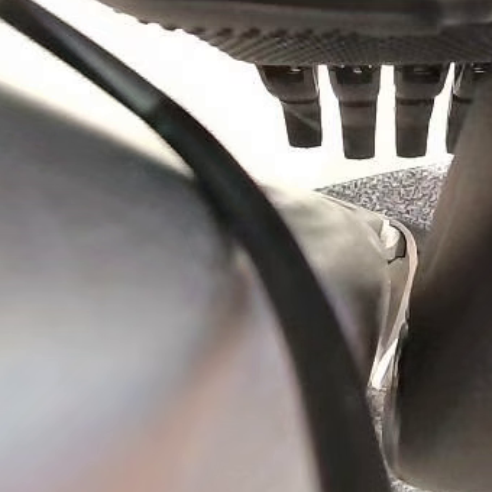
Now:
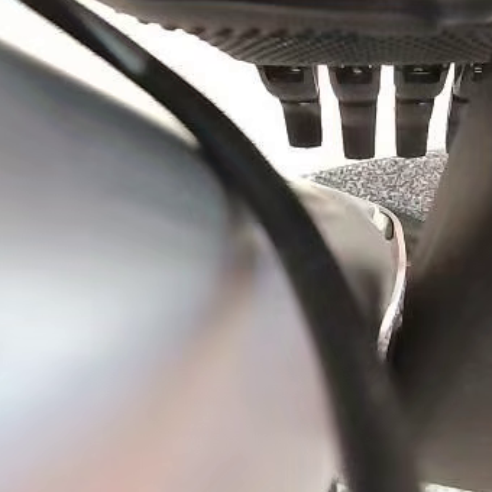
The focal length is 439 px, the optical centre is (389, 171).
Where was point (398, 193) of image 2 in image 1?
[416, 207]
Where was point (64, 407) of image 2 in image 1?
out of view
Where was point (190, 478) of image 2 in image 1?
out of view
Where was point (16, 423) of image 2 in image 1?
out of view
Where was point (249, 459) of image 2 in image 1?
out of view
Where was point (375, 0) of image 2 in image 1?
on the gripper
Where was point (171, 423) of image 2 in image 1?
out of view
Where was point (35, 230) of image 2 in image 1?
out of view
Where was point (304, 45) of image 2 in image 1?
on the gripper
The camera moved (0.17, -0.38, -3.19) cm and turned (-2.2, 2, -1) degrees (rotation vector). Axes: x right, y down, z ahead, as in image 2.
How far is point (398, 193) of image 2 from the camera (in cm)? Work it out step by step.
Match in image 1: (416, 207)
Lens distortion: small
Corrected for the turn = (416, 207) rotated by (2.2, -2, 1) degrees = (400, 190)
Parallax in y = 190 − 193 = -3 px, too small to triangulate
Estimated depth ≈ 54.1 cm
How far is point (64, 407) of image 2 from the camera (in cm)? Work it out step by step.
Match in image 1: out of view, so can't triangulate
Estimated depth ≈ 5.2 cm
